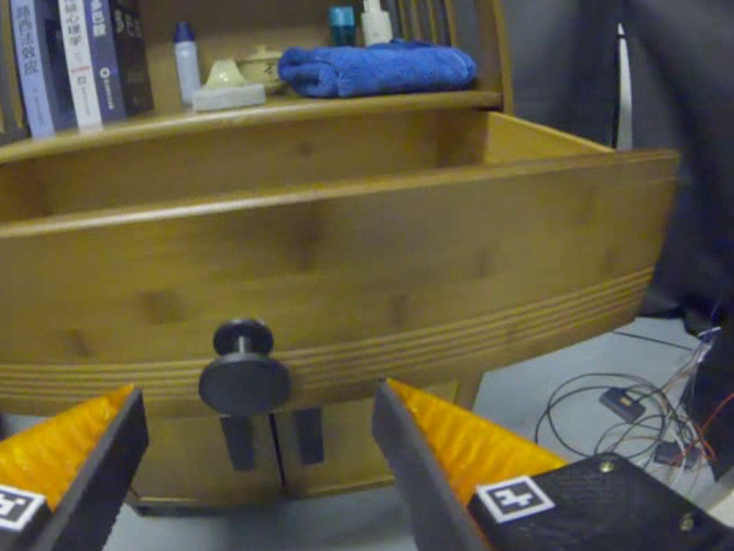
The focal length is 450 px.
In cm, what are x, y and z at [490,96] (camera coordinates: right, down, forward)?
(12.9, -19.2, 39.4)

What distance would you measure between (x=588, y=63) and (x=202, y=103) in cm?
91.5

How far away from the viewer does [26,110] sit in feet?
1.292

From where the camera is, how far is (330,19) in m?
0.555

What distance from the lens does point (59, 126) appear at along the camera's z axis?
16.95 inches

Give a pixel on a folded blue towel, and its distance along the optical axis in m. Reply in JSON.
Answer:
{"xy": [379, 69], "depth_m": 0.372}

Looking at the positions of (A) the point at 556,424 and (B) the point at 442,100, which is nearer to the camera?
(B) the point at 442,100

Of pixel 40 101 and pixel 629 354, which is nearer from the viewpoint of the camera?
pixel 40 101

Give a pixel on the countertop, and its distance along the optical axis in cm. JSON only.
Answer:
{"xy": [226, 122], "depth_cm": 33.7}

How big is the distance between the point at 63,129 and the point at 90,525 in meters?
0.555

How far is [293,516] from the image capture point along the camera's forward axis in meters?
0.601

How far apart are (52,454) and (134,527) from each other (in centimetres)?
65.8

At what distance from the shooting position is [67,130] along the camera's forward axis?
40.9 cm

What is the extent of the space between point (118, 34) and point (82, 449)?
0.572 meters

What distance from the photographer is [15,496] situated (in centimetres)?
5.9

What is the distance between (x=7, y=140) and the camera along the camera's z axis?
0.354 meters

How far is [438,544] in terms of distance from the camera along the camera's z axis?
0.083 metres

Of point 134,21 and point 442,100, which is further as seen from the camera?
point 134,21

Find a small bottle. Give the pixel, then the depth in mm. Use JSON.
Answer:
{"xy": [186, 60], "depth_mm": 501}

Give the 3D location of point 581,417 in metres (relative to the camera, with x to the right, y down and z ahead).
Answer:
(0.508, 0.377, 0.894)

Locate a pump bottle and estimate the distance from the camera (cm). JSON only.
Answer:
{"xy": [373, 12], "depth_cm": 54.7}
